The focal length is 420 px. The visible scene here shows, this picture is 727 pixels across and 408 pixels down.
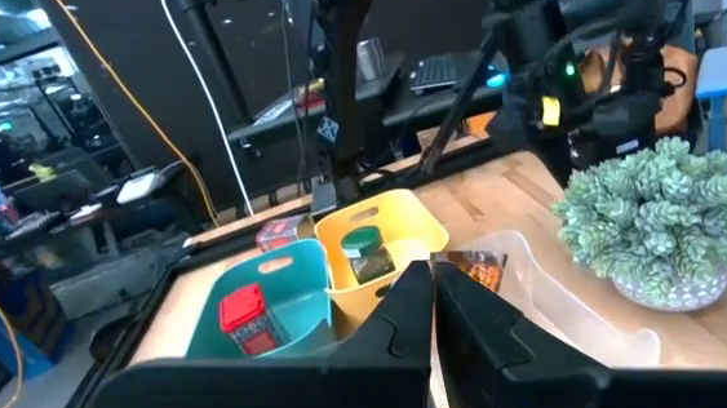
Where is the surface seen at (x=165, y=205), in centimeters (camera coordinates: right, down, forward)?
(-123.8, 1.3, 267.5)

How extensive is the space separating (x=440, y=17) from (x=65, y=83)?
2.749m

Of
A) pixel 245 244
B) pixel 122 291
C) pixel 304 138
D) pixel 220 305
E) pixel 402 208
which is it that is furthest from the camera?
pixel 122 291

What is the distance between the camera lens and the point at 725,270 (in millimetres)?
314

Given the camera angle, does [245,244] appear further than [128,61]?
No

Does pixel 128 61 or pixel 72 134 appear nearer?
pixel 128 61

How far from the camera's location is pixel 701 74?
0.995 metres

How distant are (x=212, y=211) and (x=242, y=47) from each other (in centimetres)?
109.9

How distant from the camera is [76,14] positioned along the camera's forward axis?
102.48 inches

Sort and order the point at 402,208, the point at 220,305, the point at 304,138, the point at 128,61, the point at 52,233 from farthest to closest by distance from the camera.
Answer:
1. the point at 128,61
2. the point at 52,233
3. the point at 304,138
4. the point at 402,208
5. the point at 220,305

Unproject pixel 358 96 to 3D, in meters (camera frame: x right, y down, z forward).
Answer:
(-0.012, -0.274, 1.067)

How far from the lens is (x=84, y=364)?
243.7cm

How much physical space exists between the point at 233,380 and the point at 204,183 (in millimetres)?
3083

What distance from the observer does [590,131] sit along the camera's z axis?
403 mm

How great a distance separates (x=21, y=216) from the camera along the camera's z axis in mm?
2357

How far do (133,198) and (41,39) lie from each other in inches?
72.42

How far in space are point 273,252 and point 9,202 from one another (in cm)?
256.3

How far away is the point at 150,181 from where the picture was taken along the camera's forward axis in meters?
2.117

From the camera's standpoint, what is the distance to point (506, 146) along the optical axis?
42.4 centimetres

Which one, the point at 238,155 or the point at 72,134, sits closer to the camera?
the point at 238,155

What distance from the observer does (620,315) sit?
372mm

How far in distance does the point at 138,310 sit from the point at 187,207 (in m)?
1.972

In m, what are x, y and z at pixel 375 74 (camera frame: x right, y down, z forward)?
(0.034, -0.368, 1.189)
